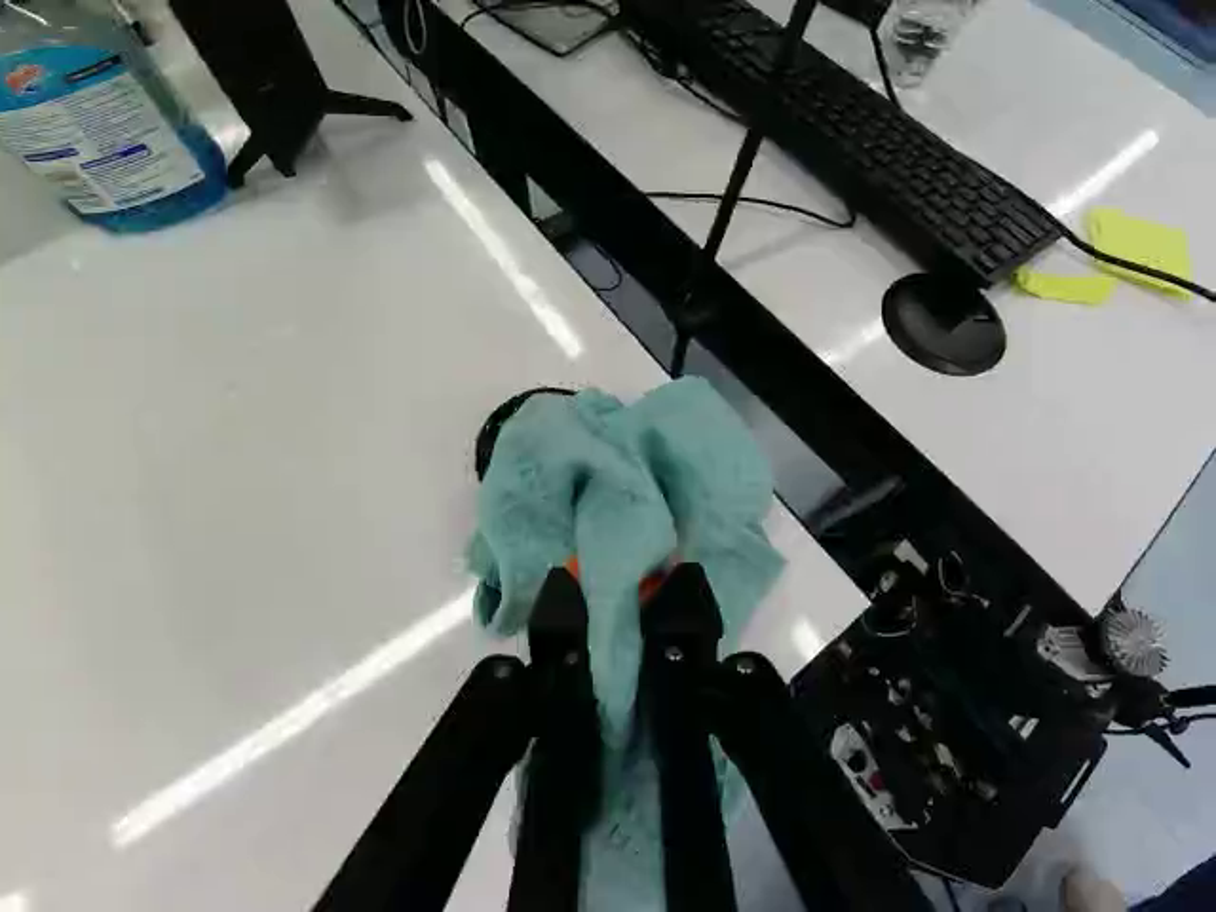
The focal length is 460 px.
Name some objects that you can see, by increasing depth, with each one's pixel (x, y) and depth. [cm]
1. black stand: [259, 54], 25.7 cm
2. black computer mouse: [945, 323], 32.1 cm
3. black computer keyboard: [954, 215], 32.4 cm
4. yellow sticky note: [1080, 289], 34.1 cm

